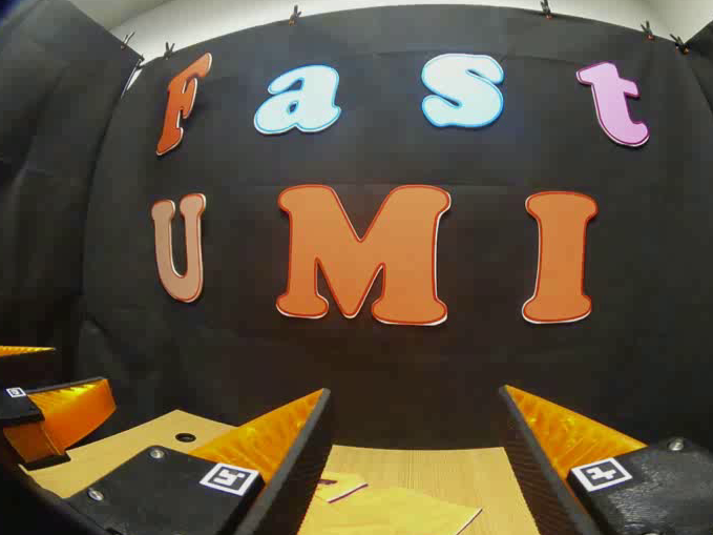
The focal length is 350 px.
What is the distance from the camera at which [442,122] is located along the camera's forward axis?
638 mm

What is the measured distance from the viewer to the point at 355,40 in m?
0.68

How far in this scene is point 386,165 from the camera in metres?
0.66

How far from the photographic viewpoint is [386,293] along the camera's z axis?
65.4 centimetres

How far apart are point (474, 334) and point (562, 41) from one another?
2.961 feet

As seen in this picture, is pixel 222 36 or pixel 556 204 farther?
pixel 222 36

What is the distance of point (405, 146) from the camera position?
0.65m

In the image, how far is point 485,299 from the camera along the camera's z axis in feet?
2.03

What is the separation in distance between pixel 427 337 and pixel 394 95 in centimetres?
60.2

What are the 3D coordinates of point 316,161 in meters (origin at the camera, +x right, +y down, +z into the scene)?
(-0.092, -0.258, 0.693)

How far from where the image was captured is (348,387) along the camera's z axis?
2.219 feet

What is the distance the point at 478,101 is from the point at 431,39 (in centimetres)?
25.2

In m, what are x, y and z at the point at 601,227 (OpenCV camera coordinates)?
(0.513, -0.089, 0.568)

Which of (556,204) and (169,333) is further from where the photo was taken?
(169,333)

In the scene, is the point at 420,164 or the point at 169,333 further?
the point at 169,333

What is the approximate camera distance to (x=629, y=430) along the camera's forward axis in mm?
541

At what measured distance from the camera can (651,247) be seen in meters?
0.54

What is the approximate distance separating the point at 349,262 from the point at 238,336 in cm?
32.7

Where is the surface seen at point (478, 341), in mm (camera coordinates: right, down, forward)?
(237, 170, 621)

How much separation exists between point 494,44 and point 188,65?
0.88 metres

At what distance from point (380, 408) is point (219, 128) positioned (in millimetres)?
841
